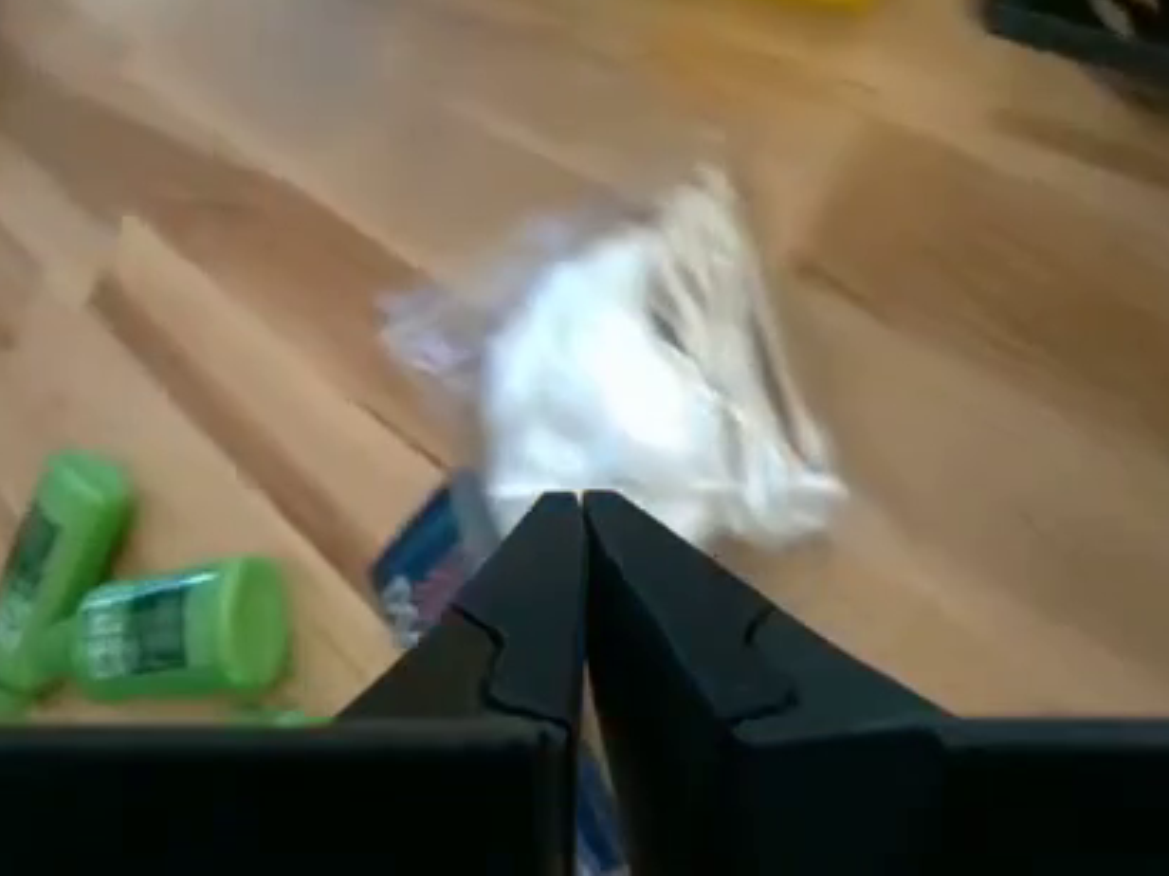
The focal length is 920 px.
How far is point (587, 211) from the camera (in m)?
0.233
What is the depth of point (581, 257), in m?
0.209
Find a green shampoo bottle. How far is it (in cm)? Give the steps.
Location: (180, 635)
Edges: (164, 578), (169, 695)
Span in the image = sqrt((169 - 164)^2 + (695 - 578)^2) = 117 px
Physical span ≈ 3.3 cm
Depth = focal length * physical span / span in the image = 920 * 3.3 / 117 = 25.9 cm
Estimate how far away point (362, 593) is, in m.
0.257
